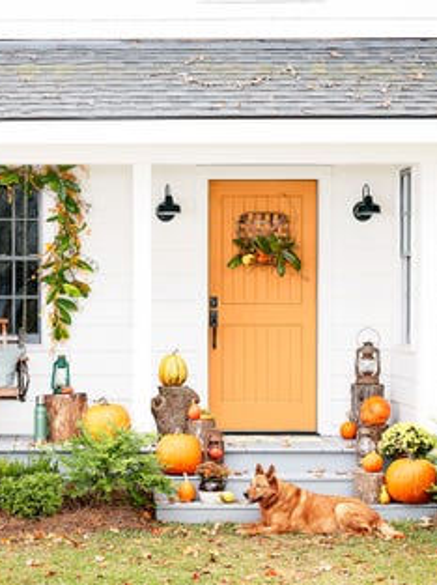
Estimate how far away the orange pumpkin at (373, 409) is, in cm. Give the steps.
Endpoints: (359, 411), (391, 411)
Actual size: about 25.6 cm
Apparent size = 391 - 359 = 32 px
Focal length: about 1380 px
Distance = focal length * actual size / apparent size = 1380 * 25.6 / 32 = 1104.0 cm
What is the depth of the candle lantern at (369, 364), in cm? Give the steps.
Endpoints: (367, 340), (367, 383)
Actual size: about 35.7 cm
Apparent size = 383 - 340 = 43 px
Distance = focal length * actual size / apparent size = 1380 * 35.7 / 43 = 1145.7 cm
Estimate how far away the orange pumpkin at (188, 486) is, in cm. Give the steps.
Endpoints: (186, 473), (186, 502)
Actual size: about 21.3 cm
Apparent size = 502 - 473 = 29 px
Distance = focal length * actual size / apparent size = 1380 * 21.3 / 29 = 1013.6 cm
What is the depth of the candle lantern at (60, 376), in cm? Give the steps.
Endpoints: (60, 354), (60, 393)
Actual size: about 32.2 cm
Apparent size = 393 - 354 = 39 px
Distance = focal length * actual size / apparent size = 1380 * 32.2 / 39 = 1139.4 cm
